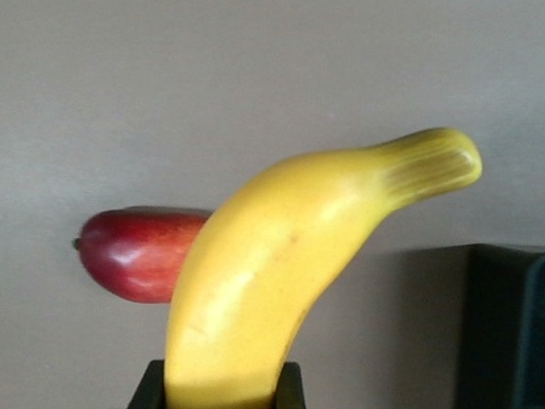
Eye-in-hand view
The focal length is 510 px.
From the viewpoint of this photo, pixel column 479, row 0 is 38.3cm away.
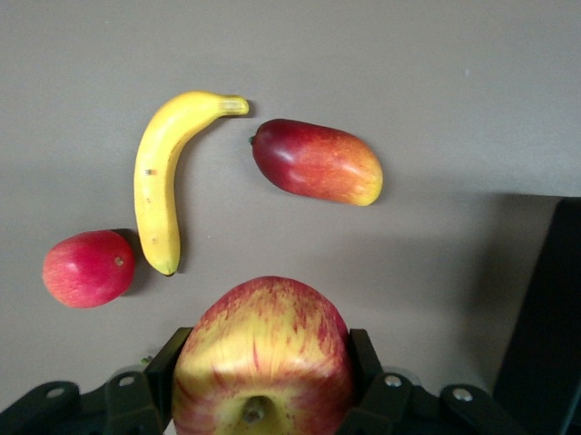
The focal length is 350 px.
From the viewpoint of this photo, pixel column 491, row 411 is 9.5cm away.
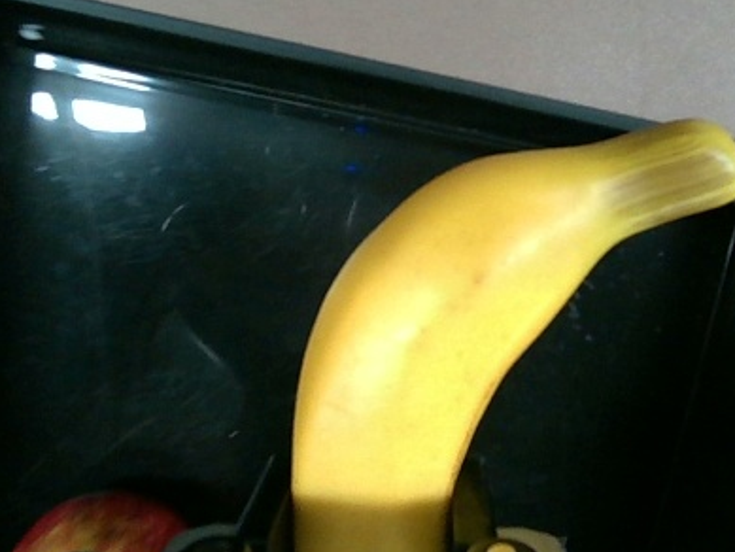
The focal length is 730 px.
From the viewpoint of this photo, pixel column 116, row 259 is 27.4cm away.
